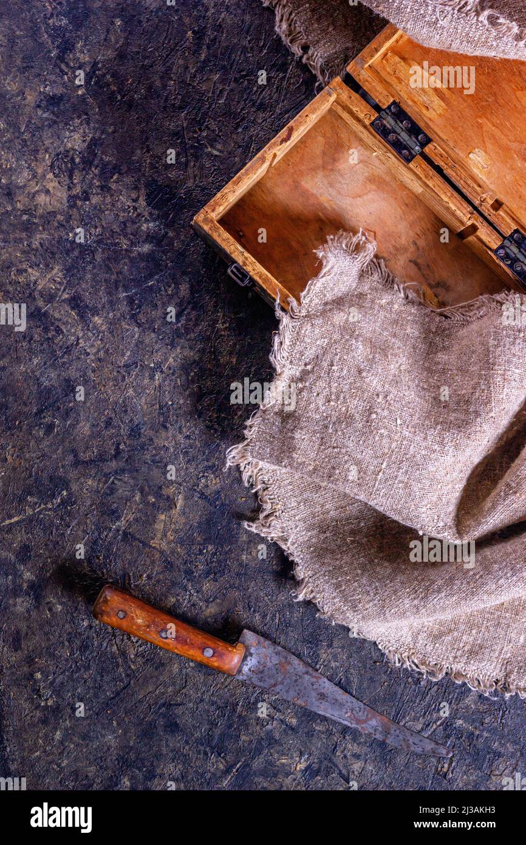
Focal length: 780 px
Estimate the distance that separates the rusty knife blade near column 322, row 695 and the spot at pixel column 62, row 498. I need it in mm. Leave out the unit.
244
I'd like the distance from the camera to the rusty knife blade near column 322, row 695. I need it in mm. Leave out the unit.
588
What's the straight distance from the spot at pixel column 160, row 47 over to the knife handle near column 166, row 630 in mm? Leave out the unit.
415
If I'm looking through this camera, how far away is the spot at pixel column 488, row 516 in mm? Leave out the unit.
532
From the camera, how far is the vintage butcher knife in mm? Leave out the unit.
582
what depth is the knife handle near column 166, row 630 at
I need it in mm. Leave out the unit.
561
